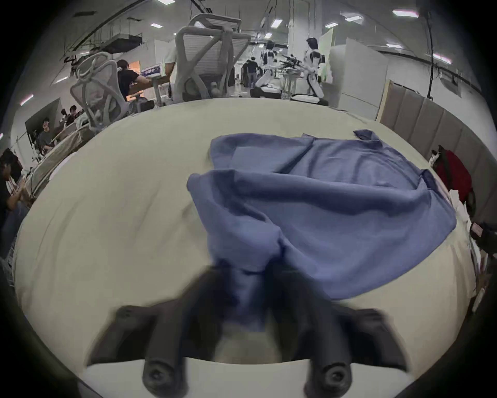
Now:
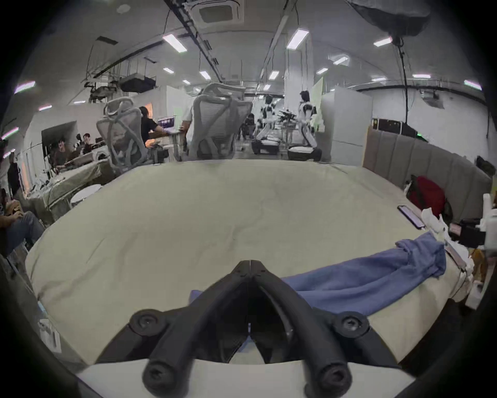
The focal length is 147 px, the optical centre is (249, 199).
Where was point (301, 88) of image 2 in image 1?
[307, 37]
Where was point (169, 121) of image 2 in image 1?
[153, 70]
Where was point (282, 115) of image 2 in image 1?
[285, 61]
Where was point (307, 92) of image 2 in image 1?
[314, 39]
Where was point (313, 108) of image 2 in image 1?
[322, 56]
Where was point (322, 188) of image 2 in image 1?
[345, 132]
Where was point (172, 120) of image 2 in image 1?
[157, 68]
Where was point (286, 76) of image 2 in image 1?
[291, 24]
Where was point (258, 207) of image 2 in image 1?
[257, 147]
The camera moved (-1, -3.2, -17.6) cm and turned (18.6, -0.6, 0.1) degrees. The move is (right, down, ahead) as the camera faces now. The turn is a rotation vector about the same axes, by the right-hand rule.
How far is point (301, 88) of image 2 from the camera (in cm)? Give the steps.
In image 1: (307, 37)
Lens distortion: too large to triangulate
Estimated depth ≈ 432.3 cm
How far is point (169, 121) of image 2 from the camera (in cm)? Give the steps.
In image 1: (153, 70)
Lens distortion: too large to triangulate
Estimated depth ≈ 166.9 cm
